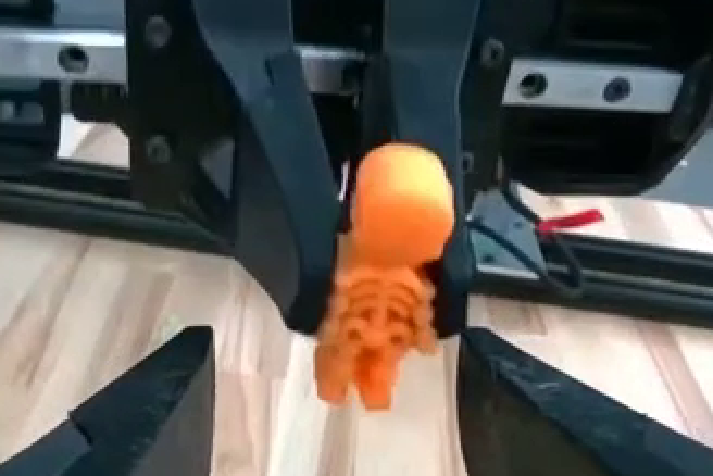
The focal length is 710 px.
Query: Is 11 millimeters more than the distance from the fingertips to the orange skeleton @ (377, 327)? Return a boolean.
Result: false
